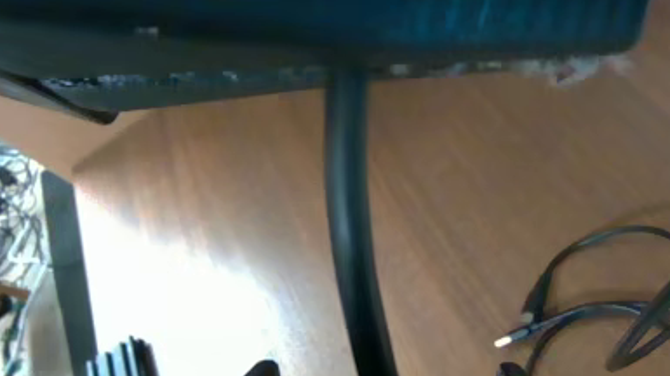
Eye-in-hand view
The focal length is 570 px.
Q: Please report the distance between the lens and pixel (253, 260).
Options: 65.2 centimetres | 6.7 centimetres | 14.4 centimetres | 30.6 centimetres
A: 65.2 centimetres
Q: What's the as-the-crow-flies distance from pixel (253, 260) to pixel (98, 312)?
Options: 42.4 centimetres | 22.1 centimetres
A: 22.1 centimetres
Q: Camera distance of pixel (251, 336)?
Options: 60.0 centimetres | 30.9 centimetres | 15.9 centimetres
A: 60.0 centimetres
